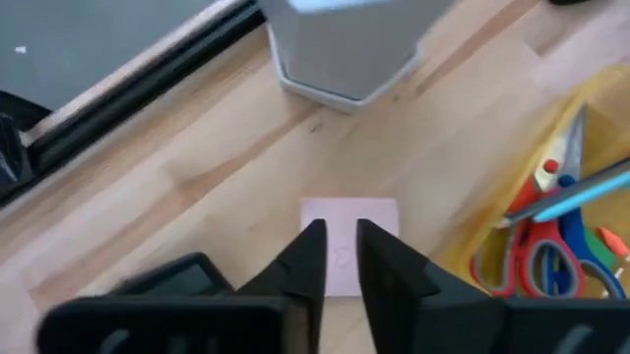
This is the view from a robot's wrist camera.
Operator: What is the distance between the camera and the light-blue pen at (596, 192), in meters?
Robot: 0.238
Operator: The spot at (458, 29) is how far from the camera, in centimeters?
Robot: 28.3
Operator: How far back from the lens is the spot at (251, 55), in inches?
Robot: 10.8
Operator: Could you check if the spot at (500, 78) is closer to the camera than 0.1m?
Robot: nope
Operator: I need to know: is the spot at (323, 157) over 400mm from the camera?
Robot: nope
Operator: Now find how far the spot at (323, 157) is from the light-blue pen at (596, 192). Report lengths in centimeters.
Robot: 20.9
